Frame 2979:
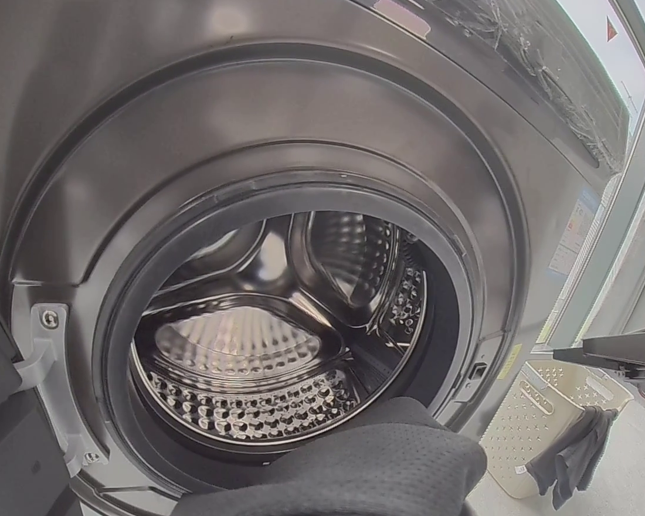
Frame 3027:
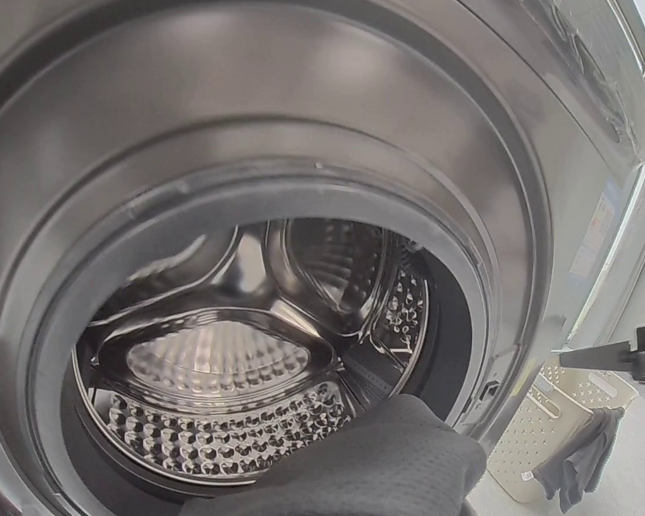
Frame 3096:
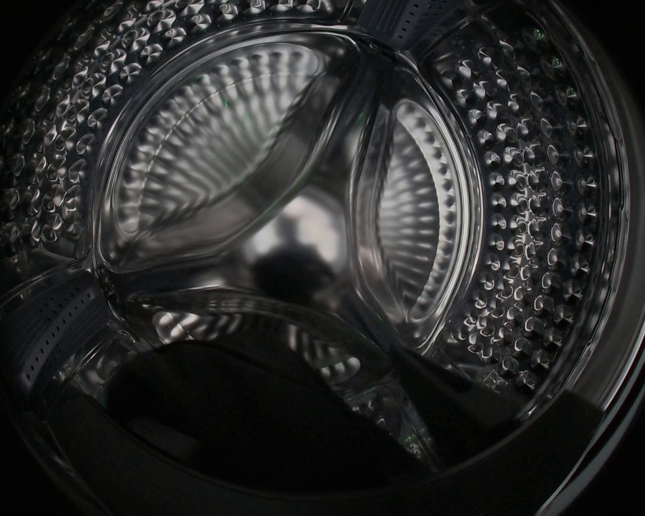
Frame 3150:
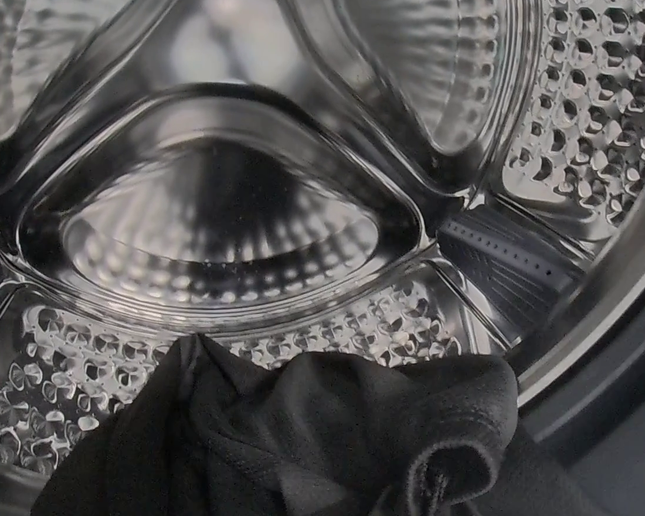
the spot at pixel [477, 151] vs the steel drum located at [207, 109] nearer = The steel drum located at [207, 109].
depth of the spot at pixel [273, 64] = 197 mm.
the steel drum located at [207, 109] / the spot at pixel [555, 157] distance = 268 mm.
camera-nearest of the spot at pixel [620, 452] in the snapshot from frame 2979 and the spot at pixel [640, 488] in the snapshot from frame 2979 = The spot at pixel [640, 488] in the snapshot from frame 2979.
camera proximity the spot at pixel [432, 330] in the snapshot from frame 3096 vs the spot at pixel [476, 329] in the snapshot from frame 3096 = The spot at pixel [476, 329] in the snapshot from frame 3096.
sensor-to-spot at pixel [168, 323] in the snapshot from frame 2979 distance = 478 mm.
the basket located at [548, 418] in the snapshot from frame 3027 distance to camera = 475 mm.
